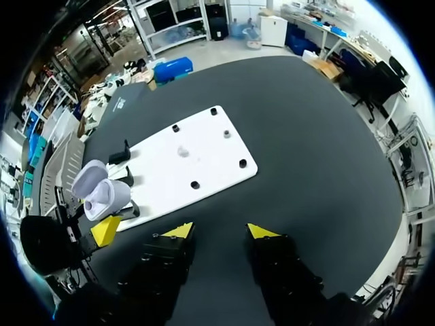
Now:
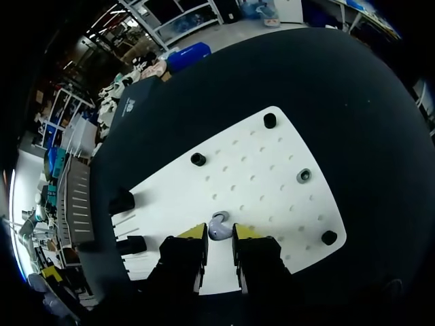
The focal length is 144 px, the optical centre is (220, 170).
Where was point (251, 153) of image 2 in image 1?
[202, 126]
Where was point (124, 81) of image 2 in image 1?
[117, 81]
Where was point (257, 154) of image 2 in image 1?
[205, 126]
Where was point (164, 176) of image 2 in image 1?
[154, 139]
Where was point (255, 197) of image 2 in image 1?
[201, 144]
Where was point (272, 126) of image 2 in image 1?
[214, 114]
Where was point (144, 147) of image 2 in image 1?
[140, 126]
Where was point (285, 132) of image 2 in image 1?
[220, 117]
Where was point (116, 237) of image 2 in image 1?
hidden
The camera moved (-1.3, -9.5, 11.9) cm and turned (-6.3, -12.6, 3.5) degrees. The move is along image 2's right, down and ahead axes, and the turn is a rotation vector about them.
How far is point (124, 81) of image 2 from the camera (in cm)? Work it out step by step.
In image 1: (117, 81)
Lens distortion: too large to triangulate
Depth ≈ 53.1 cm
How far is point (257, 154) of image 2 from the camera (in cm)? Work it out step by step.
In image 1: (205, 126)
Lens distortion: small
Without the rotation = (205, 126) rotated by (6.3, 12.6, -3.5) degrees = (234, 108)
Disparity in y = 108 - 154 = -46 px
Pixels from centre = 108 - 170 = -62 px
Depth = (focal length * move down - pixels from centre * move ahead) / disparity = (144 * (-9.5) - (-62) * 11.9) / (-46) = (-1368 - (-737.8)) / (-46) = -630.2 / (-46) = 13.7 cm
